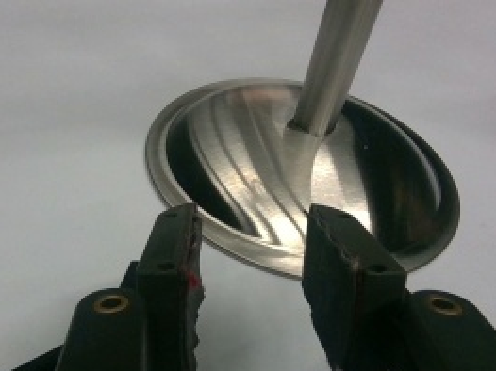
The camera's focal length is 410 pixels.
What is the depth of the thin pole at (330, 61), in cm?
16.4
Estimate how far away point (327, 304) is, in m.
0.09
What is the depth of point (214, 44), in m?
0.28
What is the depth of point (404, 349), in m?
0.07
